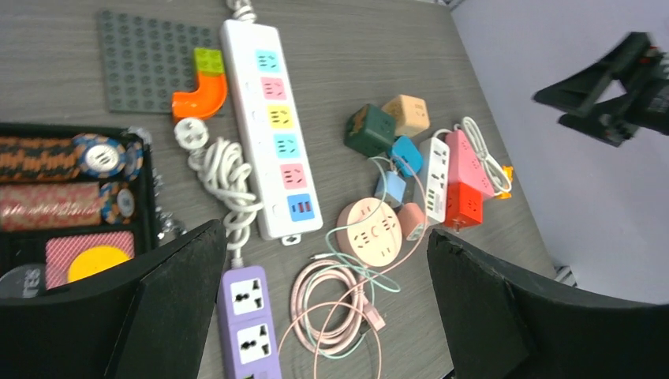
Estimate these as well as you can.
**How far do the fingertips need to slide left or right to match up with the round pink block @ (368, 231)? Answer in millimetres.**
Approximately 53 millimetres right.

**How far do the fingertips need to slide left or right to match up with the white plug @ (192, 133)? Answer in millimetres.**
Approximately 153 millimetres left.

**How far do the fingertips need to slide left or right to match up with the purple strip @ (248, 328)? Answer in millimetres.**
Approximately 89 millimetres left.

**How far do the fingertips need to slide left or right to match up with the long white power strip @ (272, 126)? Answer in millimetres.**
Approximately 77 millimetres left.

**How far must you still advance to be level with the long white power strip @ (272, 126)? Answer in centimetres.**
27.1 centimetres in the pointing direction.

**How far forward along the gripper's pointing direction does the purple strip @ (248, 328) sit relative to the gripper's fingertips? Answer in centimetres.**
Roughly 3.9 centimetres ahead of the tips.

